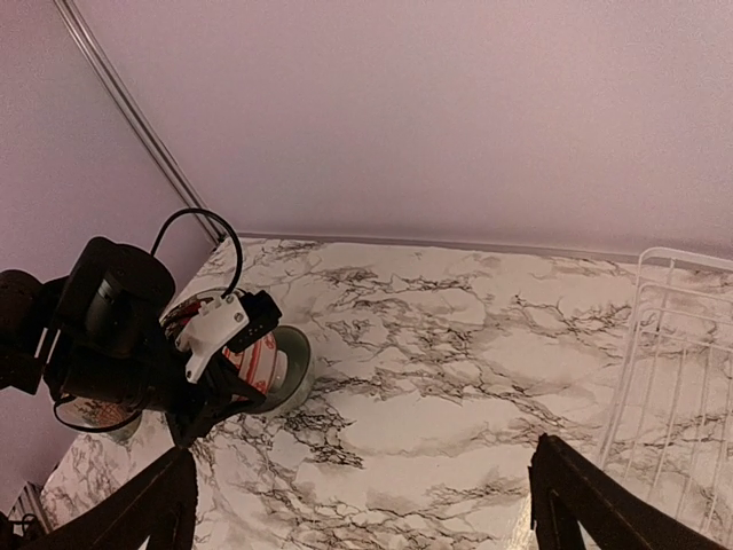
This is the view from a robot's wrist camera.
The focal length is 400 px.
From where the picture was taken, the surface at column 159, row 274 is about 249 millimetres away.
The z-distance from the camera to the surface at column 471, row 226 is 537 millimetres.
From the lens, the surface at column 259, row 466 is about 417 millimetres away.
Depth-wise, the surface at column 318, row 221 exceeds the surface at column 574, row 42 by 406 millimetres.
